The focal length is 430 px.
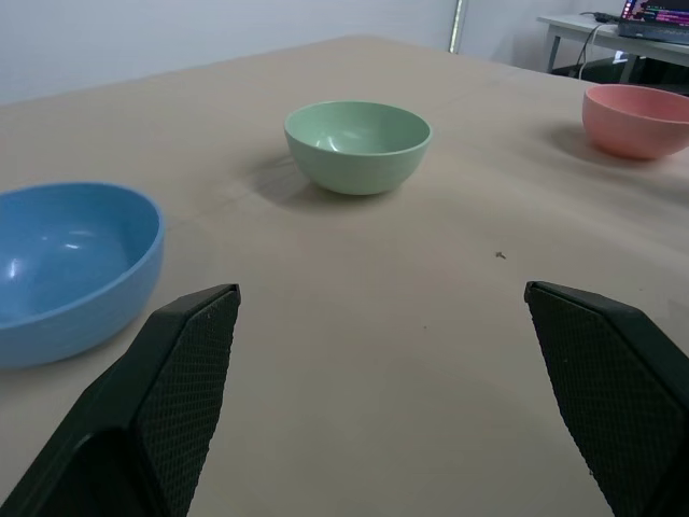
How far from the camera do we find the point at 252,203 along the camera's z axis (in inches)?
14.23

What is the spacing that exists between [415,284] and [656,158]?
1.166 ft

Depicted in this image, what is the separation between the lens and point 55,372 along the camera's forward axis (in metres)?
0.216

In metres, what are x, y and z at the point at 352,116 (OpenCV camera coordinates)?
(0.007, -0.143, 0.419)

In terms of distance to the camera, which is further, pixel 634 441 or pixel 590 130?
pixel 590 130

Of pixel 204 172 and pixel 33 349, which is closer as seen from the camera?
pixel 33 349

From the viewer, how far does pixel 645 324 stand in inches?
2.82

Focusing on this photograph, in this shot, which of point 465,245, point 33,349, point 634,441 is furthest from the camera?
point 465,245

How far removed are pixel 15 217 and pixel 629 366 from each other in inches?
12.60

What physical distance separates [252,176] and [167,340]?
34.9 centimetres

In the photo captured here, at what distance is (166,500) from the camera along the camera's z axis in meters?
0.062

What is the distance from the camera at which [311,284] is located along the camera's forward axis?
0.919 ft

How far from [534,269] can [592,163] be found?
8.85 inches

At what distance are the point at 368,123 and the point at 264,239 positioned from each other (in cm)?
17.7

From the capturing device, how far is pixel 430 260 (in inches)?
11.98

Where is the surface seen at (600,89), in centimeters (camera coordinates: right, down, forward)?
(30.9, -20.8, 50.7)

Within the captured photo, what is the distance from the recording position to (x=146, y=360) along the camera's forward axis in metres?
0.064

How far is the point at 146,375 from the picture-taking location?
0.202 ft

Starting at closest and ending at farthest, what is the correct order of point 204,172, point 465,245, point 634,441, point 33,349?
1. point 634,441
2. point 33,349
3. point 465,245
4. point 204,172

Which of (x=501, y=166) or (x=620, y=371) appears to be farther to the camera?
(x=501, y=166)

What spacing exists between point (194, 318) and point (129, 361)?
0.045ft

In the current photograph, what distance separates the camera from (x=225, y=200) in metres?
0.364

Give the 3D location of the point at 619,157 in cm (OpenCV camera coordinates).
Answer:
(30.1, -11.4, 46.1)
